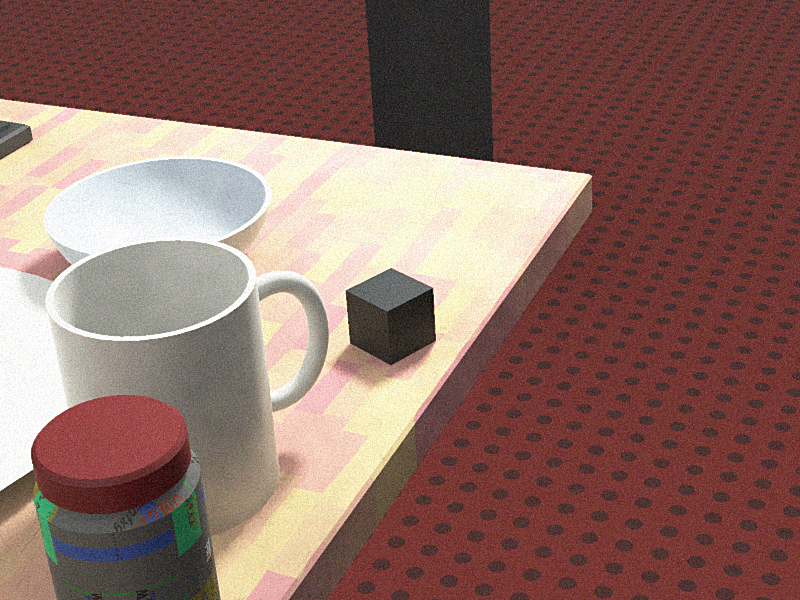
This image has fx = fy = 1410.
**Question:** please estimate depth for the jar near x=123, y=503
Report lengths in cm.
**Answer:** 48.4 centimeters

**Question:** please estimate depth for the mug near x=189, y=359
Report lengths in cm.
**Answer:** 57.1 centimeters

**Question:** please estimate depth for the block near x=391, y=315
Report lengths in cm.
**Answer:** 71.4 centimeters

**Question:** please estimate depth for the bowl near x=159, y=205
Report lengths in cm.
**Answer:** 86.8 centimeters

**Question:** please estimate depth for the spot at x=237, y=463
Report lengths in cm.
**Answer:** 60.8 centimeters

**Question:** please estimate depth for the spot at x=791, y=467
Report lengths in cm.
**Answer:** 198.0 centimeters

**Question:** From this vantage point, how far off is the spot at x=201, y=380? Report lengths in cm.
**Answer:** 57.8 centimeters

